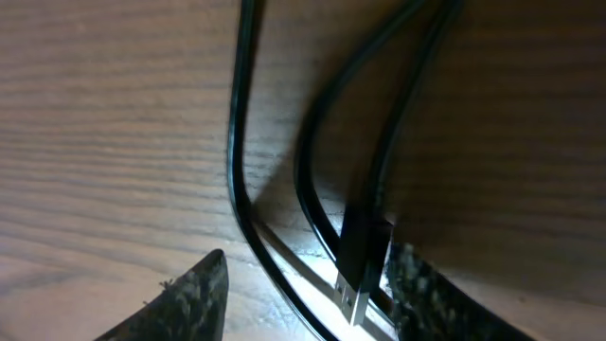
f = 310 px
the USB plug near (358, 270) L-R distance from jaws (inches):
0.7 to the right
